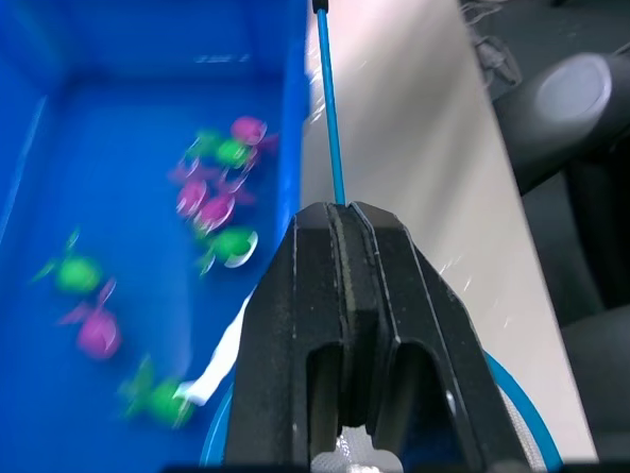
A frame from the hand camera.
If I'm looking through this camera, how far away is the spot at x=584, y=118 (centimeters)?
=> 35.5 cm
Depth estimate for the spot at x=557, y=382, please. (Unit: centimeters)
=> 22.7 cm
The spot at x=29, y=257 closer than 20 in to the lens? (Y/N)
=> Y
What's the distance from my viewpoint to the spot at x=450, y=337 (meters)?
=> 0.058 m
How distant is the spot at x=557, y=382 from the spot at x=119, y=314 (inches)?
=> 9.9 in
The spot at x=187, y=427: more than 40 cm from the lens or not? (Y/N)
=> N
